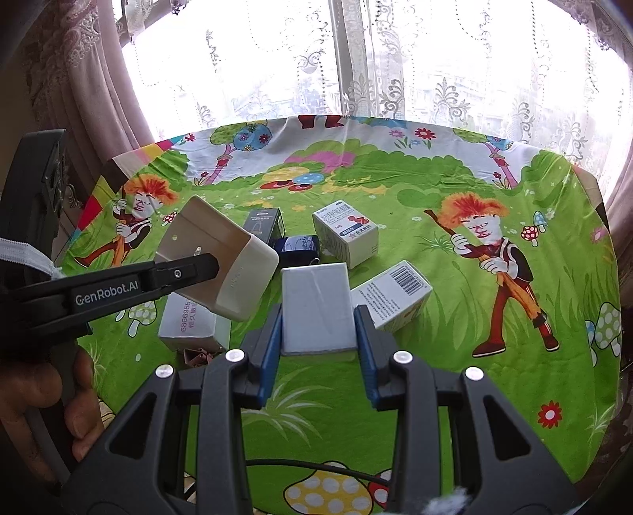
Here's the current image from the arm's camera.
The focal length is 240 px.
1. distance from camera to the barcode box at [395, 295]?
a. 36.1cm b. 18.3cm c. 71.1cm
b
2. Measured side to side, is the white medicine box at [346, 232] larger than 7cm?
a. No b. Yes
a
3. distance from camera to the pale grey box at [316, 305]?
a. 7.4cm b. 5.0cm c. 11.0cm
c
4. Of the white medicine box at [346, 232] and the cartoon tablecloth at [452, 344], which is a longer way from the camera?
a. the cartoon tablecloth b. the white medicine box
b
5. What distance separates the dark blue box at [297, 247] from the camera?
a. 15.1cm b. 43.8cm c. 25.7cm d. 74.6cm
c
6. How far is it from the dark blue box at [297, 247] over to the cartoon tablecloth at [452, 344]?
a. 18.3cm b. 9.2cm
a
